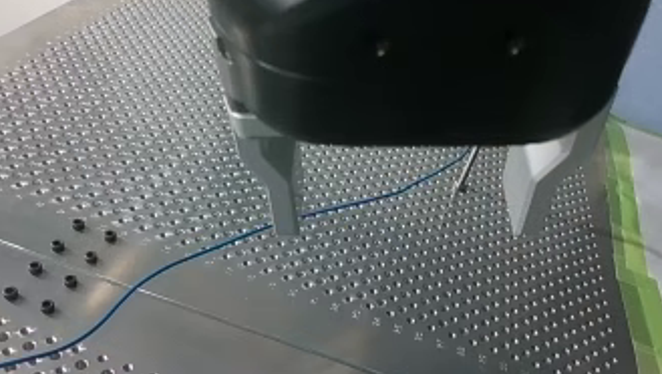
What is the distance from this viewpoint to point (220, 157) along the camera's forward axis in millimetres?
683

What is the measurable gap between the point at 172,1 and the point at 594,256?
2.369 feet

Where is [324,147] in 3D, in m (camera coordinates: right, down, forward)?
(-0.007, -0.048, 0.748)

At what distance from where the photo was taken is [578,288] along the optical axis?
2.127 feet

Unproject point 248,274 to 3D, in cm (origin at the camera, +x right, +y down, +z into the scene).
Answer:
(-7.4, 7.9, 55.3)

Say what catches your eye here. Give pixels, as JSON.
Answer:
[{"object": "blue cable", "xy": [178, 262]}]

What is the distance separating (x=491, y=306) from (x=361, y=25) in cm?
55.1

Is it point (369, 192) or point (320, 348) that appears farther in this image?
point (369, 192)

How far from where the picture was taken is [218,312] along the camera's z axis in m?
0.512

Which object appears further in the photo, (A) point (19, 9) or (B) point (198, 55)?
(A) point (19, 9)

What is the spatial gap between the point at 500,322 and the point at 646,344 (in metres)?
0.161

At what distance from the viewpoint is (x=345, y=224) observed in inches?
25.29

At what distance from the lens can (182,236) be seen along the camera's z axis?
22.53 inches

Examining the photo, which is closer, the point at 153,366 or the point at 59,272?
the point at 153,366

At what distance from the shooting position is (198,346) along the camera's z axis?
0.480 metres

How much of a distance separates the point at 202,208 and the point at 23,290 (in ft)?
0.580

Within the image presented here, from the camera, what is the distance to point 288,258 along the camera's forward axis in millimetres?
583

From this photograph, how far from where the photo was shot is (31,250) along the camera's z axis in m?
0.519
